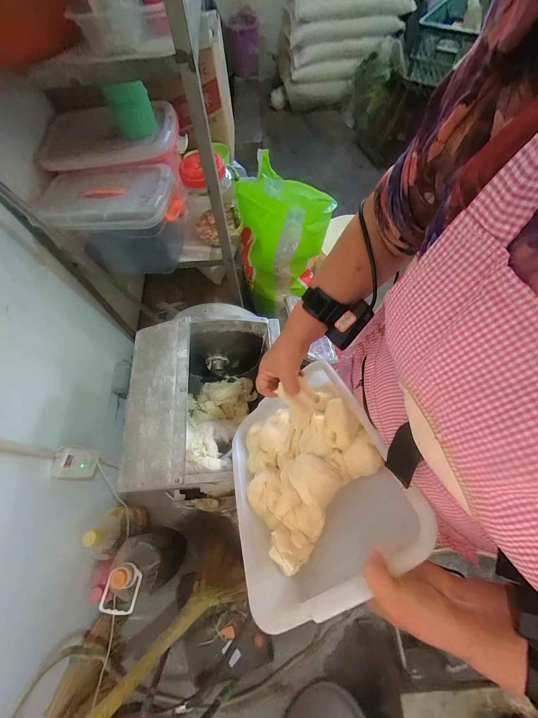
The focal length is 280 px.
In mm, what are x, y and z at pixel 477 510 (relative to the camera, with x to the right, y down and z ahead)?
(148, 108, 198)

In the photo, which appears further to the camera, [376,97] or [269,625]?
[376,97]

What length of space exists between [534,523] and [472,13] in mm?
2248

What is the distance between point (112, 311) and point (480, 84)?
3.779 feet

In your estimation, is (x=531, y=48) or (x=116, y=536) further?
(x=116, y=536)

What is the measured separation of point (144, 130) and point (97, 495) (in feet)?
3.656

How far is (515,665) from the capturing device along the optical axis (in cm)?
21.9

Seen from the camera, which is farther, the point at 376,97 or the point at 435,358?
the point at 376,97

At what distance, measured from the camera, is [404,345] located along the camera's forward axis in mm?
227

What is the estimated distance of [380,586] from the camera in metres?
0.273

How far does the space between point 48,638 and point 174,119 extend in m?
1.475

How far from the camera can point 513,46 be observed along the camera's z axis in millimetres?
147

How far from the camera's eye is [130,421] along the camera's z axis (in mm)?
660

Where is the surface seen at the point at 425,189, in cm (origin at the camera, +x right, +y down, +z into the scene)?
(12.6, -13.6, 22.3)

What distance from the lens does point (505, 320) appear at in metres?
0.165

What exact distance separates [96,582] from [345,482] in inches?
36.33

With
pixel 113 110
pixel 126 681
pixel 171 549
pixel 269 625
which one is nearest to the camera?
pixel 269 625

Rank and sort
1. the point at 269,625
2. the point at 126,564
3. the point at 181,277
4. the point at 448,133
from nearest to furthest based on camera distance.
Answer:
the point at 448,133
the point at 269,625
the point at 126,564
the point at 181,277

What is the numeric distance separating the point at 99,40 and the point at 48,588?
49.87 inches

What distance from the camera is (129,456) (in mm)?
623

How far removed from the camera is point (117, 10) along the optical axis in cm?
38.0

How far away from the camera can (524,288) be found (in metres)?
0.155

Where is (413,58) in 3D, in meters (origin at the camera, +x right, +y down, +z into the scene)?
(0.702, -1.463, 1.349)
